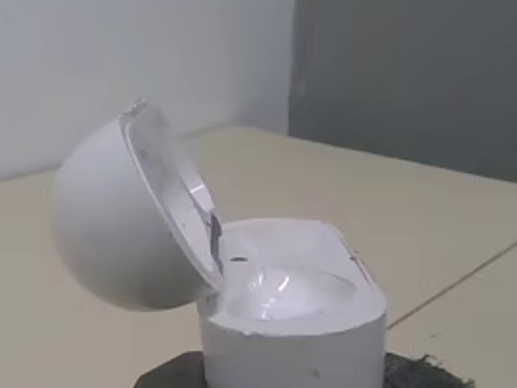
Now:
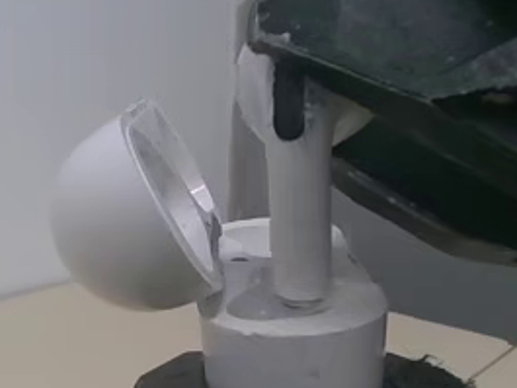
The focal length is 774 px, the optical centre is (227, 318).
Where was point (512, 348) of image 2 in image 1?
out of view
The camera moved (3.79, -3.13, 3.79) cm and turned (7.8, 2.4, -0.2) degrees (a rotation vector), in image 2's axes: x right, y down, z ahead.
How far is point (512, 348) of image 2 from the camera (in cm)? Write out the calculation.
Match in image 1: out of view, so can't triangulate
Depth: about 63.3 cm
